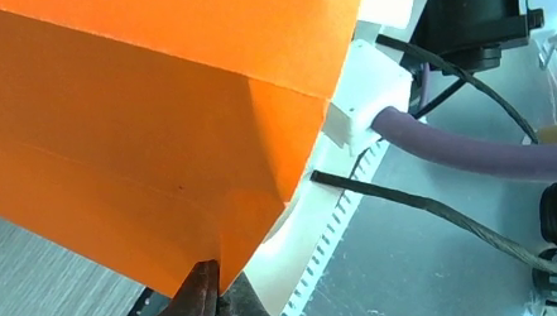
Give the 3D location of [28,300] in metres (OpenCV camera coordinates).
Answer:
(-0.147, 0.083, 0.301)

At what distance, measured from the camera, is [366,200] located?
1.679 feet

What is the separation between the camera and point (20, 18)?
0.323 ft

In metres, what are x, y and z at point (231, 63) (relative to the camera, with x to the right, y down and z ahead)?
(-0.008, -0.015, 0.089)

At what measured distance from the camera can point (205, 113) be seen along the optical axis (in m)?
0.10

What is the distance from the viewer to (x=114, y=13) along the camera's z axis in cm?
9.4

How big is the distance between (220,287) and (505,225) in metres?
0.64

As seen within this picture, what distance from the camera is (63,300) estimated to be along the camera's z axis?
31.5 cm

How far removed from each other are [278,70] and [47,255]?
272 mm

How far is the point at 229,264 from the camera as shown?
13.6cm

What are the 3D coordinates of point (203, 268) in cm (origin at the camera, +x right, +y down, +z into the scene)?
(-1.8, 2.7, 13.0)

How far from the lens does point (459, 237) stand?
2.017ft

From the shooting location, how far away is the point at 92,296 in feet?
1.08

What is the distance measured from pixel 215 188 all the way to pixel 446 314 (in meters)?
0.54

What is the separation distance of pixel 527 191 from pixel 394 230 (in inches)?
10.89

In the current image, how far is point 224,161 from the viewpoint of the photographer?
0.11 meters

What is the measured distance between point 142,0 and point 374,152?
1.438 feet

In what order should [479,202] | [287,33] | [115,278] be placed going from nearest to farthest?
[287,33], [115,278], [479,202]

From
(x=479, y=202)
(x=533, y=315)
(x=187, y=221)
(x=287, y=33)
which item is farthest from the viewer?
(x=533, y=315)

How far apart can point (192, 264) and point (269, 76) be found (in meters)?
0.08

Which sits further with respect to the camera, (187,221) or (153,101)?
(187,221)

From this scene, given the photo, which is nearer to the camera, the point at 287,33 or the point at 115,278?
the point at 287,33

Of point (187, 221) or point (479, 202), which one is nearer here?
point (187, 221)
